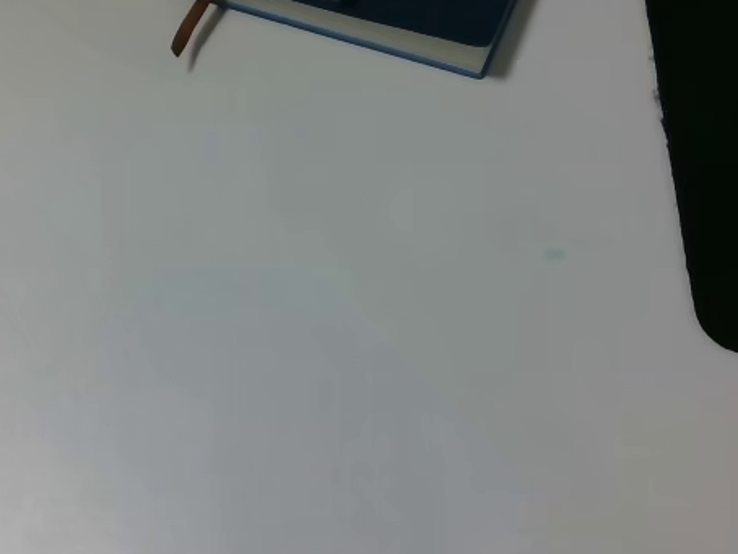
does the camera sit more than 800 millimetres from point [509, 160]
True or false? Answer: false
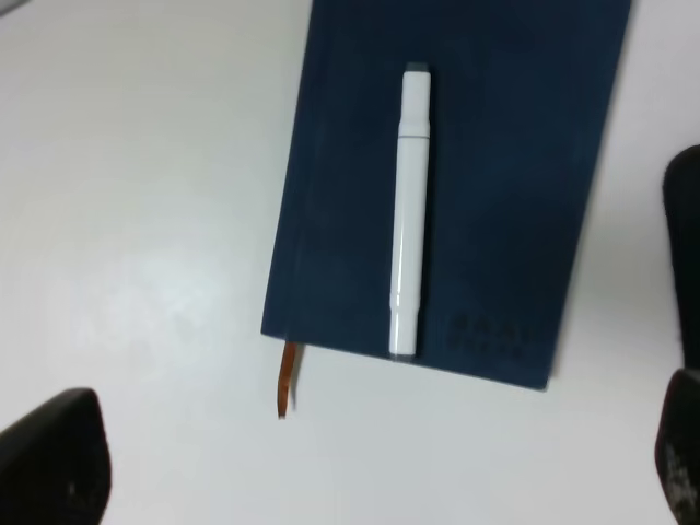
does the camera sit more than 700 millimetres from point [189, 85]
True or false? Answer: false
